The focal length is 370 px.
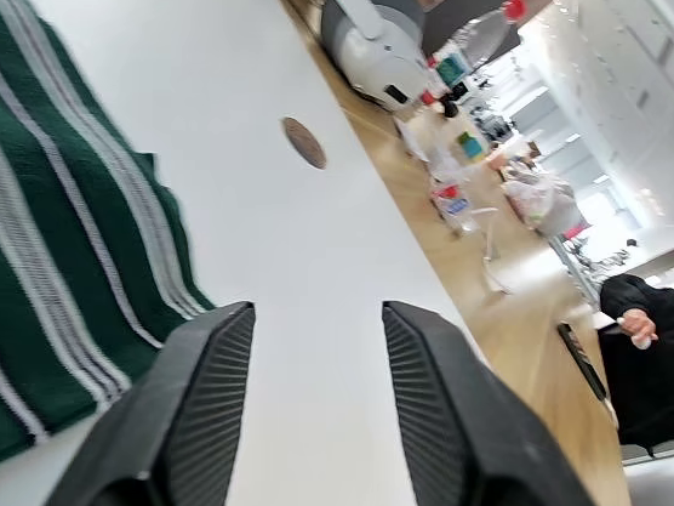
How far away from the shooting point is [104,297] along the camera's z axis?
0.370ft

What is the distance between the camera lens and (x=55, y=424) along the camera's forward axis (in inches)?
3.44

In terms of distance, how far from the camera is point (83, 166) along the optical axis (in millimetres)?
123

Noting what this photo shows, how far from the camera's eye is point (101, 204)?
0.401 ft

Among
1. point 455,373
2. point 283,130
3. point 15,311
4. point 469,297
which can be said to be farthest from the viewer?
point 469,297

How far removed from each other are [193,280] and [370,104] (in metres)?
0.459

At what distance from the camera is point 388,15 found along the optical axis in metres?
0.466

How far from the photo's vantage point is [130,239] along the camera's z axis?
126 millimetres

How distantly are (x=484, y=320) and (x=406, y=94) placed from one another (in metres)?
0.318

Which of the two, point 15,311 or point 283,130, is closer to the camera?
point 15,311

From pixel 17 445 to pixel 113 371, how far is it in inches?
1.11

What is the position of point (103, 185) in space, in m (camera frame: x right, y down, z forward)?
(-0.079, -0.023, 0.125)

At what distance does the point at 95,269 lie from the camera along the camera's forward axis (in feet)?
0.373

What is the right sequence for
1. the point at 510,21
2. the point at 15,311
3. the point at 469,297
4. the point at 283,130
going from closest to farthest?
1. the point at 15,311
2. the point at 283,130
3. the point at 469,297
4. the point at 510,21

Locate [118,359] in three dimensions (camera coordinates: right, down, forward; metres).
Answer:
(-0.067, 0.033, 0.108)

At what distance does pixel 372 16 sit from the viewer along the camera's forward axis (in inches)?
17.56

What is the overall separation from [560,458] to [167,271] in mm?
127

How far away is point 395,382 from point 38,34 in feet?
0.606

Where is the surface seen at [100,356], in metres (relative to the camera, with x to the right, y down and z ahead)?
(-0.070, 0.031, 0.105)

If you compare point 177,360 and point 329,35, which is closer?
point 177,360

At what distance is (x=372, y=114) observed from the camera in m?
0.518

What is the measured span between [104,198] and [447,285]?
0.324 metres
